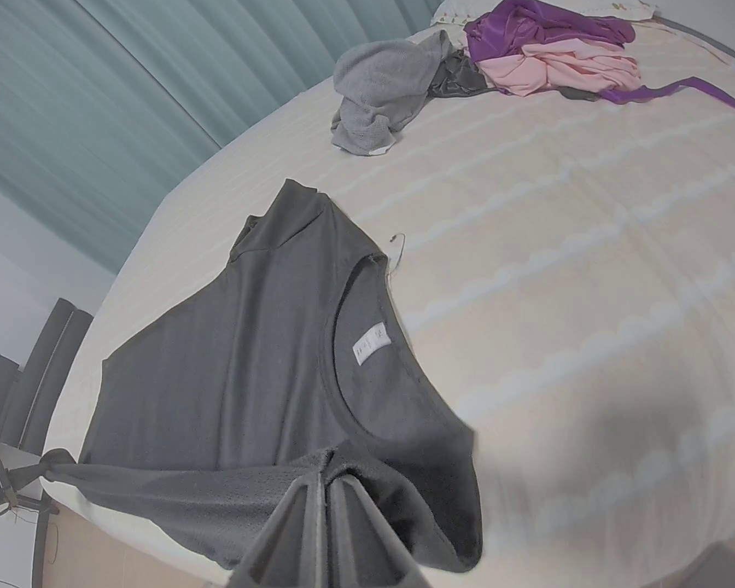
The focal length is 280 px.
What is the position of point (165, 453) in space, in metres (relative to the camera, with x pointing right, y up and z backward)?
(-0.218, -0.172, -0.229)

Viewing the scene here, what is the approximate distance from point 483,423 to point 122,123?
81.40 inches

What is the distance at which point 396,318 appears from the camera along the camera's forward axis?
22.2 cm

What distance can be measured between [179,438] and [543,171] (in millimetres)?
461

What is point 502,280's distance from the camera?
208mm

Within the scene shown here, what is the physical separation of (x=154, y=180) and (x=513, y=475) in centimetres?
214.5

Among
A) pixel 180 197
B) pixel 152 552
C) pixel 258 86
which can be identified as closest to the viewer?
pixel 152 552

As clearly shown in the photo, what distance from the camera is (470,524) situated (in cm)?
12.1

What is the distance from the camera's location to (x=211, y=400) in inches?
9.80

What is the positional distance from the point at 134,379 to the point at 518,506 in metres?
0.511

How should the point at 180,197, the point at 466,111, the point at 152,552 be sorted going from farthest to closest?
the point at 180,197
the point at 466,111
the point at 152,552

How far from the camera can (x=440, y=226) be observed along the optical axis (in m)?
0.266

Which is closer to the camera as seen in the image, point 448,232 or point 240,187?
point 448,232

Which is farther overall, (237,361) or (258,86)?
(258,86)

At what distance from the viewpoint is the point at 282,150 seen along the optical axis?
2.051ft

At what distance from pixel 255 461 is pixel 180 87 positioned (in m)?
1.789

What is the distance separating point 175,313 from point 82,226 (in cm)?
226.6

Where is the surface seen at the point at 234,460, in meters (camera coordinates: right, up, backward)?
(-0.109, -0.140, -0.196)

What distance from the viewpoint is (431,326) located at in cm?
21.1

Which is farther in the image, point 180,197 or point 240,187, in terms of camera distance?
point 180,197

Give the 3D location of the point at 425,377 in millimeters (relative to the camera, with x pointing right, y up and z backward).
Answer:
(40, -55, -187)

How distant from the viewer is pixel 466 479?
0.137 m

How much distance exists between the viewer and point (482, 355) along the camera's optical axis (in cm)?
18.2
